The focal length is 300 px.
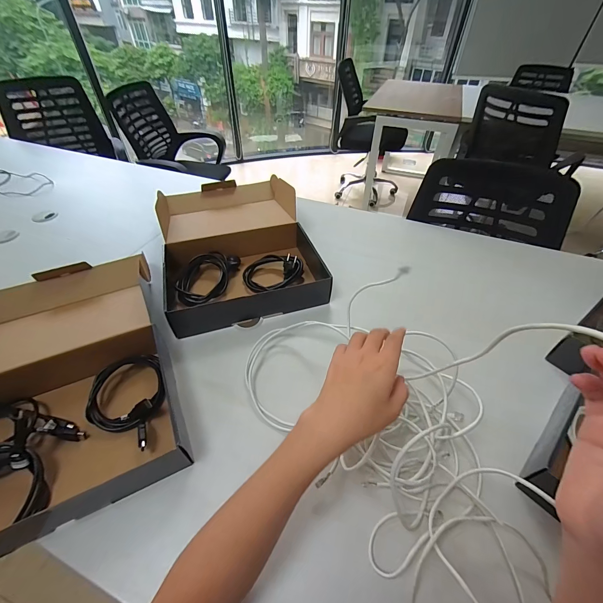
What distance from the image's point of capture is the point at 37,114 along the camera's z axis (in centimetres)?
151.9

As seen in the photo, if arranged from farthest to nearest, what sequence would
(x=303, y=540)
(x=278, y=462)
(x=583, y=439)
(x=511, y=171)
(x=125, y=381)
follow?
(x=511, y=171) > (x=125, y=381) > (x=303, y=540) > (x=278, y=462) > (x=583, y=439)

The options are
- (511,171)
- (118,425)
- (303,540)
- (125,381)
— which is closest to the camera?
(303,540)

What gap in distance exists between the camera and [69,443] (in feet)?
1.498

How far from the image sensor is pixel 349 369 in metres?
0.323

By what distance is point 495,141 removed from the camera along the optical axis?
158.6 centimetres

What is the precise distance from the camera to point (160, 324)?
61.0 cm

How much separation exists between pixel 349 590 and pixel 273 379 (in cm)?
30.4

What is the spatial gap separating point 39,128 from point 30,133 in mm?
98

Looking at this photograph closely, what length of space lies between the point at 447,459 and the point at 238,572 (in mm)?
327

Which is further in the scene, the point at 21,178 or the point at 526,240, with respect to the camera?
the point at 21,178

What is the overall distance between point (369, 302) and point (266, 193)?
1.832ft

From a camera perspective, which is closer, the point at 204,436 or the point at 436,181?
the point at 204,436

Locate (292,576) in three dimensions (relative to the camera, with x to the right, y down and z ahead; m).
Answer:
(-0.011, 0.343, 0.372)

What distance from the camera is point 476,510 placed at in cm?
40.2

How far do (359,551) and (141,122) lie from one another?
214.8cm

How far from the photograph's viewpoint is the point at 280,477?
11.31 inches

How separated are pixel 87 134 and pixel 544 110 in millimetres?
2296

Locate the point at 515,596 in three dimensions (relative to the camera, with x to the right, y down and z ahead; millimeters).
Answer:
(249, 342, 346)

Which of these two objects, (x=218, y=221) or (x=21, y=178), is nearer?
(x=218, y=221)

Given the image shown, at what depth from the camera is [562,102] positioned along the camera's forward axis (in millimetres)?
1282

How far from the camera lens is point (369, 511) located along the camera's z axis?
1.348 feet

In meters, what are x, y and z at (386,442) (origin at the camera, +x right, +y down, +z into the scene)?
(0.130, 0.216, 0.456)
